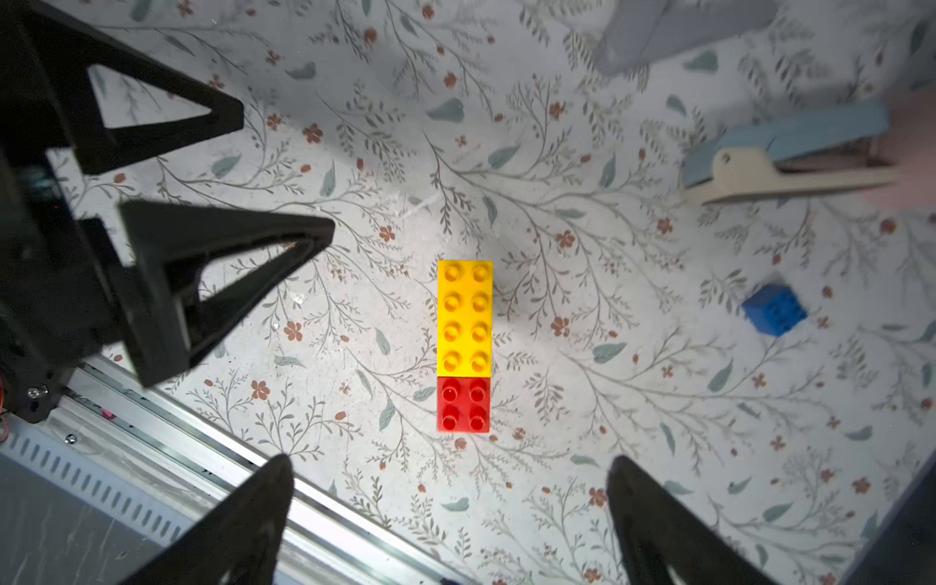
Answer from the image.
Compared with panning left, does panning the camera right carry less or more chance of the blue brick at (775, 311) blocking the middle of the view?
More
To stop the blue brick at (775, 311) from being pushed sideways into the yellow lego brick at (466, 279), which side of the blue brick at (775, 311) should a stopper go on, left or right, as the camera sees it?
Left
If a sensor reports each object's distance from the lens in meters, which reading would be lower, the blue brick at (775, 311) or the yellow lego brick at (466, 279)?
The yellow lego brick
